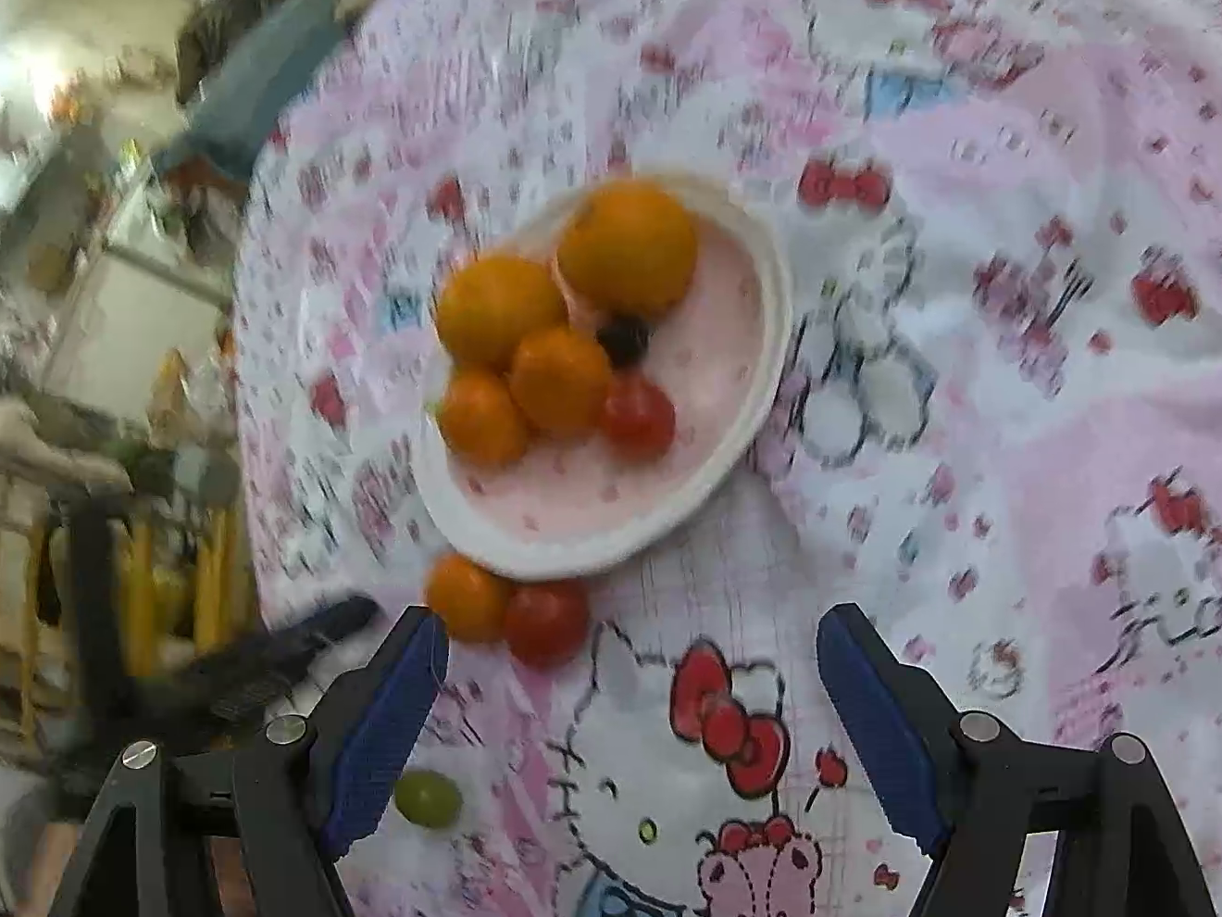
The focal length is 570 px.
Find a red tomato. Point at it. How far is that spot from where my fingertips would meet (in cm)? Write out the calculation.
Where the fingertips would meet: at (636, 620), depth: about 12.9 cm
Red tomato: at (636, 425), depth: about 21.7 cm
Forward = object depth - fingertip depth = 21.7 - 12.9 = 8.8 cm
Right of the fingertips: about 0.1 cm
Down from the fingertips: about -5.1 cm
Distance = sqrt(forward^2 + right^2 + down^2) = sqrt(8.8^2 + 0.1^2 + (-5.1)^2) = 10.2 cm
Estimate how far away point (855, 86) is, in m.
0.215
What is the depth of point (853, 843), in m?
0.137
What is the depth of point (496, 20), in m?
0.392
